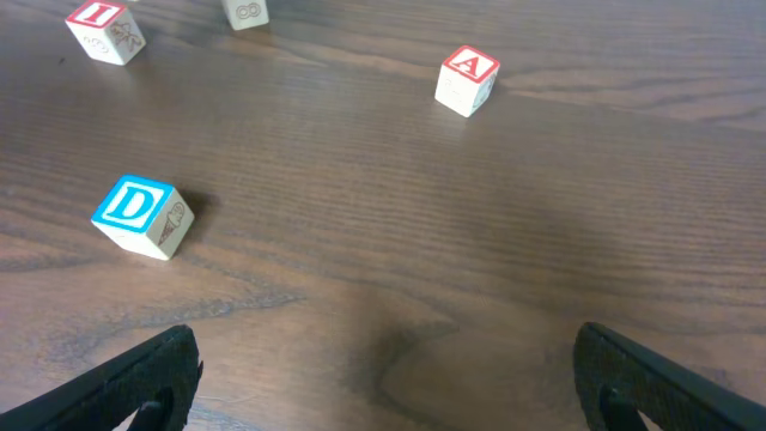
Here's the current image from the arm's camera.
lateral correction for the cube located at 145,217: left
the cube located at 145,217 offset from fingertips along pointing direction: 10cm
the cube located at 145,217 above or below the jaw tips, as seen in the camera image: above
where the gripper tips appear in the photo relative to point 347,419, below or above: above
